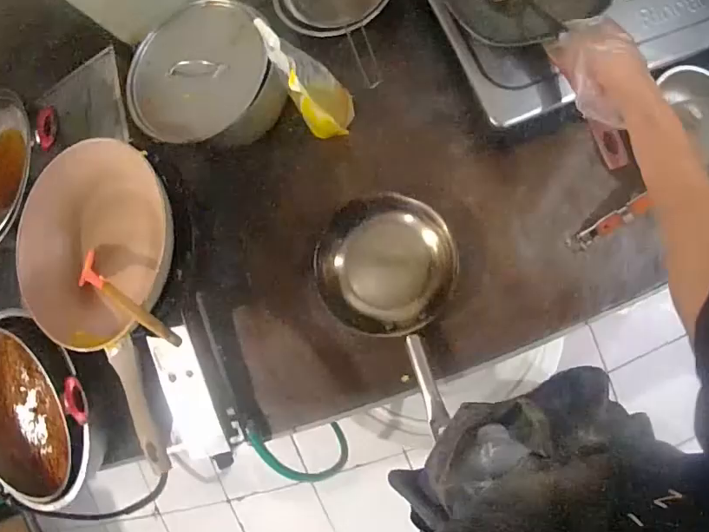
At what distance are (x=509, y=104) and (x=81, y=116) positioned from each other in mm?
836

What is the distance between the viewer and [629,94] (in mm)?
402

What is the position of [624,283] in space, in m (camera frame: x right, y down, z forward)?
(0.416, 0.032, 0.755)

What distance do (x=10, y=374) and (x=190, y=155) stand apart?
0.601 meters

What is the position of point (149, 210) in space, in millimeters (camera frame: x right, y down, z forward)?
(-313, -79, 769)

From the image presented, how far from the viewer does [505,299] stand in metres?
0.778

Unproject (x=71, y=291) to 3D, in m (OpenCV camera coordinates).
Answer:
(-0.487, 0.052, 0.827)

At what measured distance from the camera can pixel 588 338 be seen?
1359 mm

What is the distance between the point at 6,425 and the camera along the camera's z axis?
90.9cm

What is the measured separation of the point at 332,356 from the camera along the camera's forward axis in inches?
32.45

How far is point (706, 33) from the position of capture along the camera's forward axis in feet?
2.125

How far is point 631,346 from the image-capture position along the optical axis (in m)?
1.376

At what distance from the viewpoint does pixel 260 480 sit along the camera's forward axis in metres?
1.532

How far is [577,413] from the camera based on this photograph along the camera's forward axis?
56.8 centimetres
